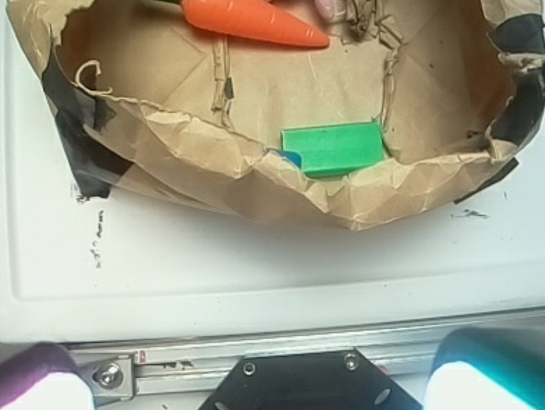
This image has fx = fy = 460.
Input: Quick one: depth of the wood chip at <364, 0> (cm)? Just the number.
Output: 29.6
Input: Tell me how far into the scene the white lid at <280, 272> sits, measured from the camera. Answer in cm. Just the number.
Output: 29.2
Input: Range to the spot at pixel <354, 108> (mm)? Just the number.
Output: 306
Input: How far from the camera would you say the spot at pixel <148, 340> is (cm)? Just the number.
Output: 28.7
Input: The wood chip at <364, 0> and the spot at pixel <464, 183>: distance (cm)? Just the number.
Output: 15.9
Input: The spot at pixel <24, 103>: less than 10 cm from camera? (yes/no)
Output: no
